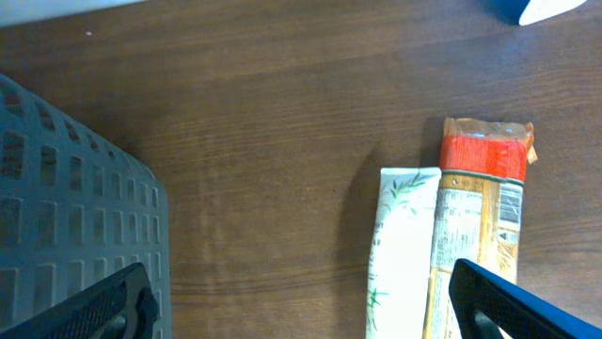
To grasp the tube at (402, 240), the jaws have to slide right.
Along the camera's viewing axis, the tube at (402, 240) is 298 mm out.
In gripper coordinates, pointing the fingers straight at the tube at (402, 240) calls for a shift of 98 mm to the right and 120 mm down.
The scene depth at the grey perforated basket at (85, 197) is 217 mm.
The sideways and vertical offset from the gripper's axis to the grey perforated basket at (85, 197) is 155 mm to the left and 41 mm down.
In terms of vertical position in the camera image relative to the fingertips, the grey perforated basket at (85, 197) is further up.
